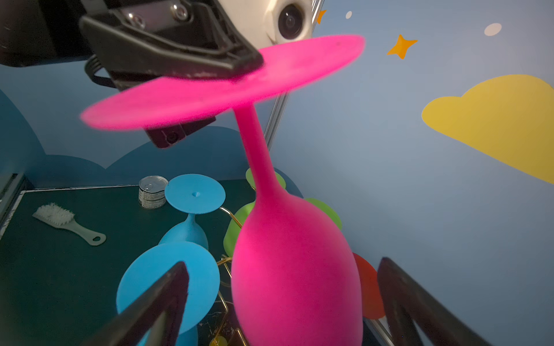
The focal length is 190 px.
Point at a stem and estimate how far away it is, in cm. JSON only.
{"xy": [268, 186], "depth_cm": 8.2}
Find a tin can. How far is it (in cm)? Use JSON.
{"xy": [153, 184], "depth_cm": 58.5}
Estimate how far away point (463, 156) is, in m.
0.391
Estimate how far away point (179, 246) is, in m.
0.191
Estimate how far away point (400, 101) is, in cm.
48.0
